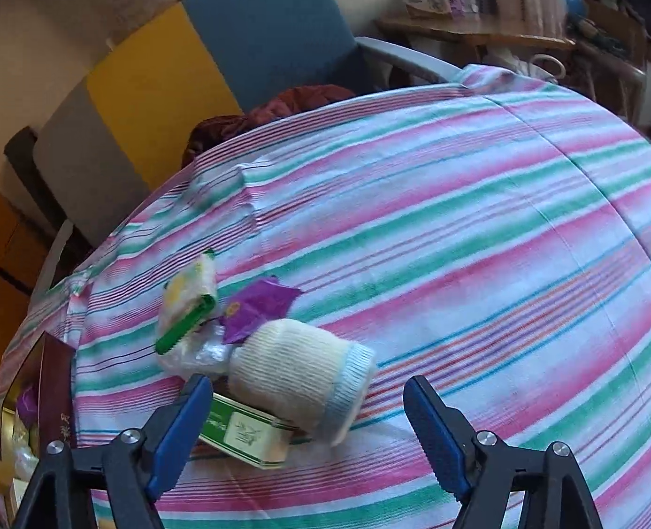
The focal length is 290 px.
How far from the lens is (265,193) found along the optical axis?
11.35 inches

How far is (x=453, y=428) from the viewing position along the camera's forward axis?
7.2 cm

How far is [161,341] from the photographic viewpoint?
16.2 cm

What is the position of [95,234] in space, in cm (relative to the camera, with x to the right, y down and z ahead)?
(-85.3, -14.1, 82.8)

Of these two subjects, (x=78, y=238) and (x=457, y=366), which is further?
(x=78, y=238)

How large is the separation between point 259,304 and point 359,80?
781 millimetres

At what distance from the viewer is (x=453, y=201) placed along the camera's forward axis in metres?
0.217

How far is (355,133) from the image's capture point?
312 millimetres

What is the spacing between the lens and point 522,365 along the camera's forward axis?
133mm

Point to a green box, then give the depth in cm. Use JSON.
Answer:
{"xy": [247, 433], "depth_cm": 13.0}

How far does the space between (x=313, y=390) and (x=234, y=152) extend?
32.1 cm

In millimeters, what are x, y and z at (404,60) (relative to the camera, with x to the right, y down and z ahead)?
(169, -427, 474)

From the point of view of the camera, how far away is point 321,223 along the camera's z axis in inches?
9.58

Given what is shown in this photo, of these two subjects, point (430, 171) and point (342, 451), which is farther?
point (430, 171)

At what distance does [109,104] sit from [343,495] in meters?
1.007

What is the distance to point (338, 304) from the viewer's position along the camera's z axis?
19.6cm

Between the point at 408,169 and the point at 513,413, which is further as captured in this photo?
the point at 408,169

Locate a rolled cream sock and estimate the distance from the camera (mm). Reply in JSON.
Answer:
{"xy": [303, 374], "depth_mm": 131}

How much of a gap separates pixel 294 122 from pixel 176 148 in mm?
572
